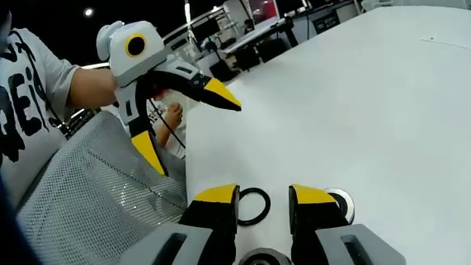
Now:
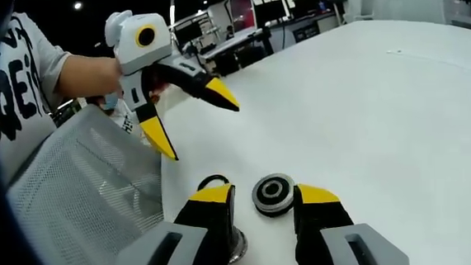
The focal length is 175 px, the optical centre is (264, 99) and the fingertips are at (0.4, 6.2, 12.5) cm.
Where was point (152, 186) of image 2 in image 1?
[173, 190]
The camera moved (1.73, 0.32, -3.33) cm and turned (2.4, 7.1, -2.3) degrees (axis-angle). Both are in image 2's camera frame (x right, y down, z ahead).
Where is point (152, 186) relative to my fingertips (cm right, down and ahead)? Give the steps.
Same point in image 1: (173, 190)
Lens distortion: too large to triangulate
Depth ≈ 22.6 cm
Right of the camera ≈ -19.1 cm
Down from the camera ≈ 14.8 cm
From the fingertips = (right, down, depth) − fingertips = (-19.1, 14.8, 22.6) − (0.4, 6.2, 12.5) = (-19.5, 8.6, 10.1) cm
Between the fingers? no
